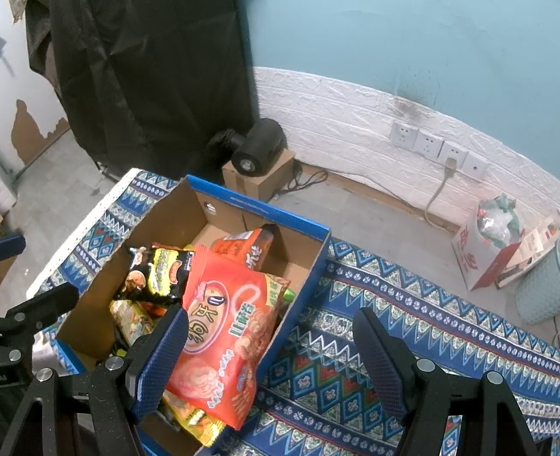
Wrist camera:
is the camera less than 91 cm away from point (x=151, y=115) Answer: yep
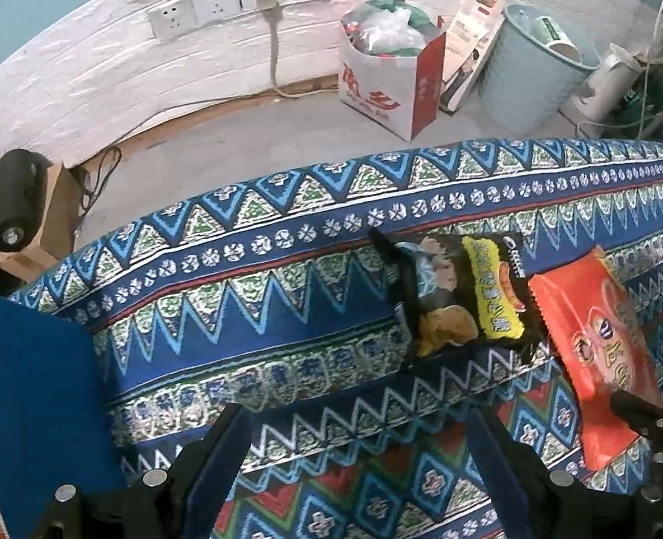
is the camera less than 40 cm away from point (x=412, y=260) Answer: yep
